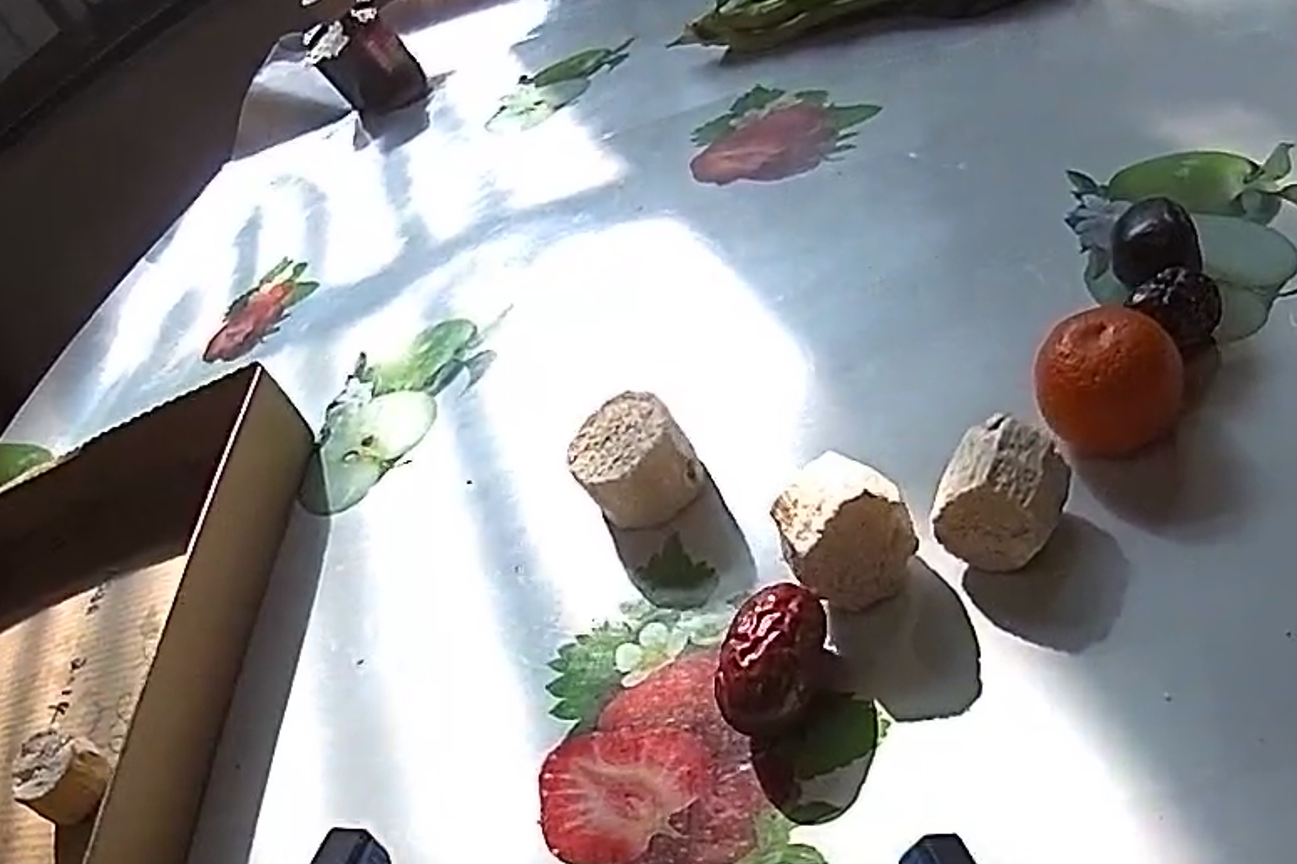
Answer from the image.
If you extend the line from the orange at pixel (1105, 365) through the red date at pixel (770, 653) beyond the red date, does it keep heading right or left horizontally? left
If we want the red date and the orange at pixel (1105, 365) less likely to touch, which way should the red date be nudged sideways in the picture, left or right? left
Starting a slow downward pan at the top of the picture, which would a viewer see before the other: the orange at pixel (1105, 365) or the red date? the orange
